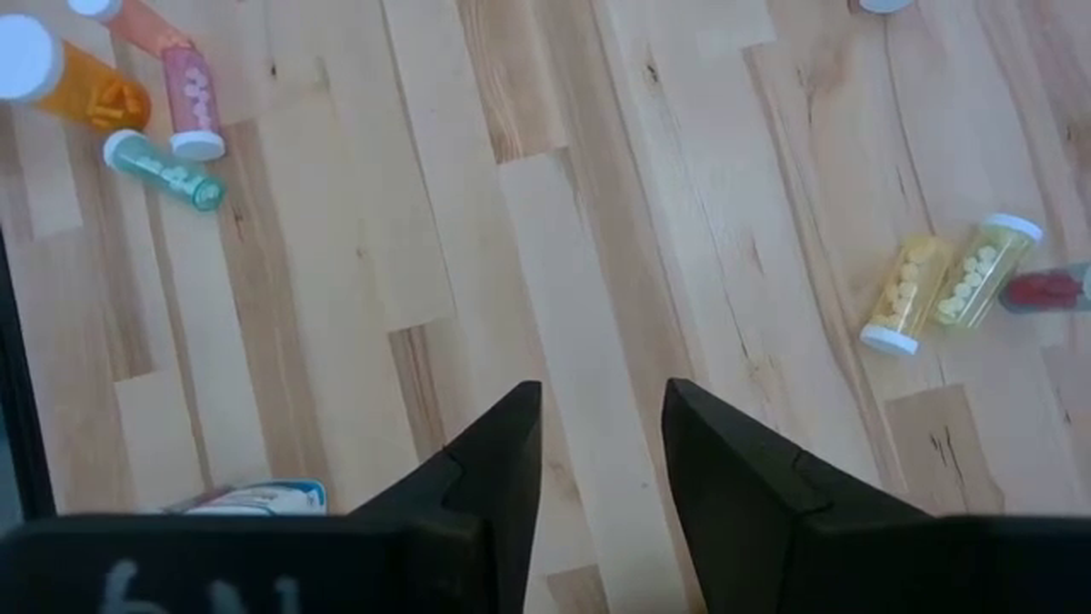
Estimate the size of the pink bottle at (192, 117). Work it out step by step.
Actual span ~ 7.3 cm
Opposite edges: (178, 46), (201, 161)
Span in pixels = sqrt((201 - 178)**2 + (161 - 46)**2) = 117 px
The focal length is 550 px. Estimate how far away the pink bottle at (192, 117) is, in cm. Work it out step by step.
Depth = focal length * actual span / span in pixels = 550 * 7.3 / 117 = 34.3 cm
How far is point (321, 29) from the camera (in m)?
0.339
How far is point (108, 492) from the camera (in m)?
0.336
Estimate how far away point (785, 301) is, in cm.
31.0
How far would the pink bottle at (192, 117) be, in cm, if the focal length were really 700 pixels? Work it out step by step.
Depth = focal length * actual span / span in pixels = 700 * 7.3 / 117 = 43.7 cm
